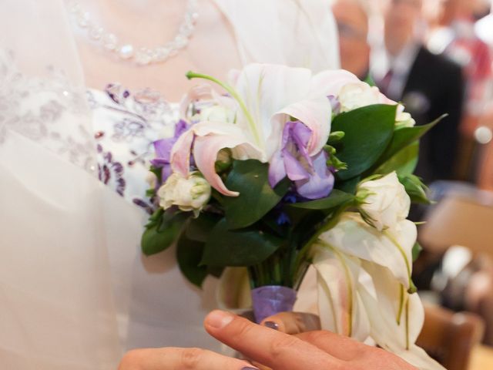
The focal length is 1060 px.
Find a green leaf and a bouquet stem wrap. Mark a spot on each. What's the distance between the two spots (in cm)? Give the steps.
Green leaf: at (238, 246), depth ≈ 90.0 cm
Bouquet stem wrap: at (272, 301), depth ≈ 93.4 cm
Gap in the image plane ≈ 5.8 cm
Depth gap = 93.4 − 90.0 = 3.4 cm
Total distance = √(gap in the image plane² + depth gap²) = √(5.8² + 3.4²) = 6.7 cm
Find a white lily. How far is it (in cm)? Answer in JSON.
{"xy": [260, 116], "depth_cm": 88.3}
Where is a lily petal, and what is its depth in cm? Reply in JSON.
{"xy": [340, 293], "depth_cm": 88.9}
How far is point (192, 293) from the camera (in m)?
1.09
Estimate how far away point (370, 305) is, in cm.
91.5
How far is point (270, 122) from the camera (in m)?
0.87
